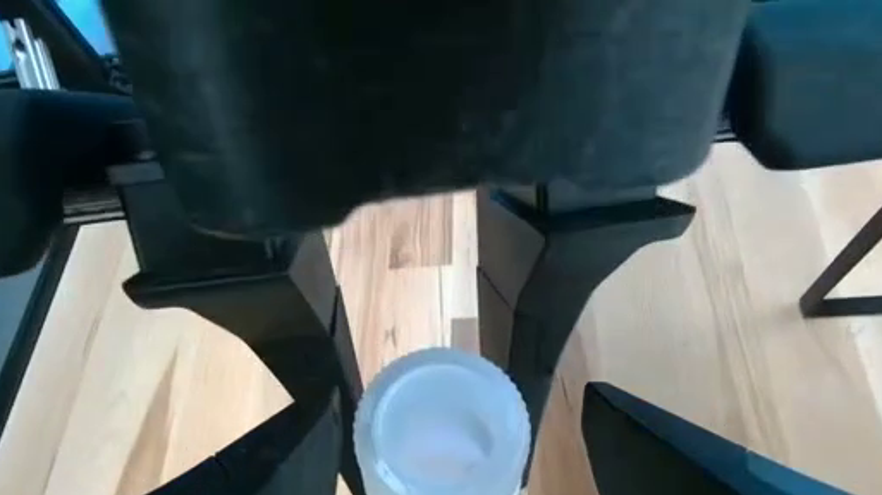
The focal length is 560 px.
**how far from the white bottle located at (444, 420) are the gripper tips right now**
1.0 cm

